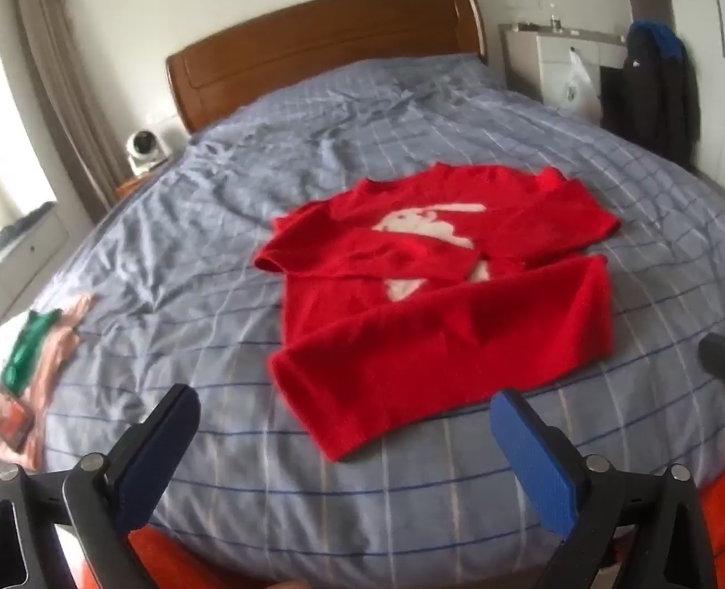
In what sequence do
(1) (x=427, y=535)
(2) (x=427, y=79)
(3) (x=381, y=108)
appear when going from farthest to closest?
(2) (x=427, y=79)
(3) (x=381, y=108)
(1) (x=427, y=535)

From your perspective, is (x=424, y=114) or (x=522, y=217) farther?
(x=424, y=114)

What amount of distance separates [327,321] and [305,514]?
0.188m

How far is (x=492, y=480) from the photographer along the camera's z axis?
218 mm

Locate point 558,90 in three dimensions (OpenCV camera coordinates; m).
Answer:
(1.033, -1.048, 1.351)

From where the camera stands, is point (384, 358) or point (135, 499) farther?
point (384, 358)

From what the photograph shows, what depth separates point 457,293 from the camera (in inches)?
11.66

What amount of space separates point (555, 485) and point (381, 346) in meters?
0.237

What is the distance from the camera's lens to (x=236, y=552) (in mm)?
213

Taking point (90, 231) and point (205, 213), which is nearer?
point (205, 213)

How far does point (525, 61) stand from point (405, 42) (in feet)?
2.208

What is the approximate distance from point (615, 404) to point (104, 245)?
96.9 centimetres

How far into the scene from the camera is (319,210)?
0.488 metres

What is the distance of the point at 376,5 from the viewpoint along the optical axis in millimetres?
1365

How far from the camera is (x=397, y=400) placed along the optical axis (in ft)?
0.879

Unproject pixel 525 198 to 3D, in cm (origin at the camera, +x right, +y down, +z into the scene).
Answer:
(24.0, -13.9, 45.4)

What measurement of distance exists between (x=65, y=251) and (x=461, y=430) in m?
2.379

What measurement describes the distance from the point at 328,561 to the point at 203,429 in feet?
0.538

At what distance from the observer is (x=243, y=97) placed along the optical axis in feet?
5.371

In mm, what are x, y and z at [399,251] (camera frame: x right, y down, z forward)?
(45, -52, 413)

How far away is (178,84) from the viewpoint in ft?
5.120

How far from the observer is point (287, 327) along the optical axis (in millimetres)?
357

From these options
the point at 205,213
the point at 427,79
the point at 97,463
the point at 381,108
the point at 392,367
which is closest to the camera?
the point at 97,463
